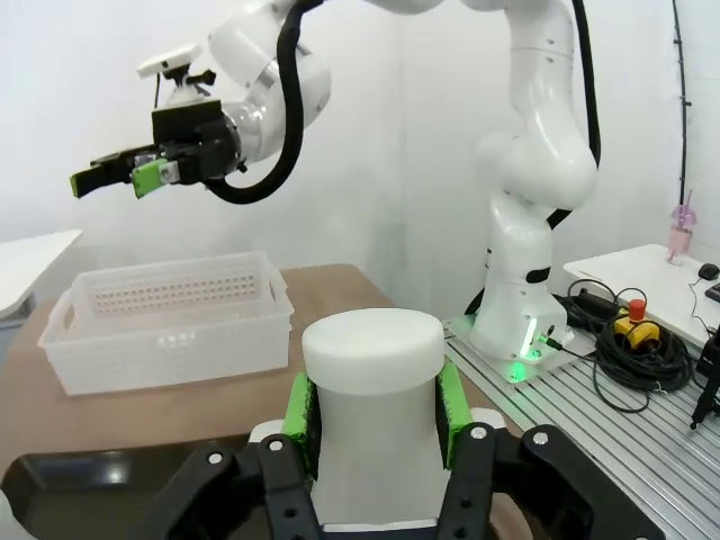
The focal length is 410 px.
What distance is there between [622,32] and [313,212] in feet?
6.082

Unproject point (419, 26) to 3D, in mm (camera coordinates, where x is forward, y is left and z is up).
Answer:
(1377, -233, 971)

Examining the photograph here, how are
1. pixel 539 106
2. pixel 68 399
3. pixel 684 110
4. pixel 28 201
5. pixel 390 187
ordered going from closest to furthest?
1. pixel 68 399
2. pixel 539 106
3. pixel 28 201
4. pixel 390 187
5. pixel 684 110

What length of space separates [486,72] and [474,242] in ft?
2.469

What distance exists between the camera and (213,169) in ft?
1.157

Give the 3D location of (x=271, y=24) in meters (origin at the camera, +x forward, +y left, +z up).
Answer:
(0.444, 0.112, 0.320)

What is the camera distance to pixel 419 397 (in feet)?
0.411

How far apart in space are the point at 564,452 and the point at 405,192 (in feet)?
5.281

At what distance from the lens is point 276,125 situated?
467 mm

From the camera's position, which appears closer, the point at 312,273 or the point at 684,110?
the point at 312,273

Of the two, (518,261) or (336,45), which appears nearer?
(518,261)

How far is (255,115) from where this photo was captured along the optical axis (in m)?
0.457

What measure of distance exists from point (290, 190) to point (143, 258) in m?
0.572

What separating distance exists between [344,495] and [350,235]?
4.884ft

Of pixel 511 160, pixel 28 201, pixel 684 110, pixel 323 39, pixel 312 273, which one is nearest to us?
pixel 511 160

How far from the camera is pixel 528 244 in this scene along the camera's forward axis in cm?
66.8

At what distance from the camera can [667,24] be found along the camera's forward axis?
1631 millimetres

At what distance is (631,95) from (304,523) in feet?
7.794

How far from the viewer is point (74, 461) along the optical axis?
24.5 centimetres

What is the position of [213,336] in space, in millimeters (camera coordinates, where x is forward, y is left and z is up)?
(387, 146, -62)

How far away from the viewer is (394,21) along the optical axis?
1.363 m

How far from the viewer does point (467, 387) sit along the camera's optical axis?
422 millimetres

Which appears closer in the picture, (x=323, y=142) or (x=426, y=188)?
(x=323, y=142)
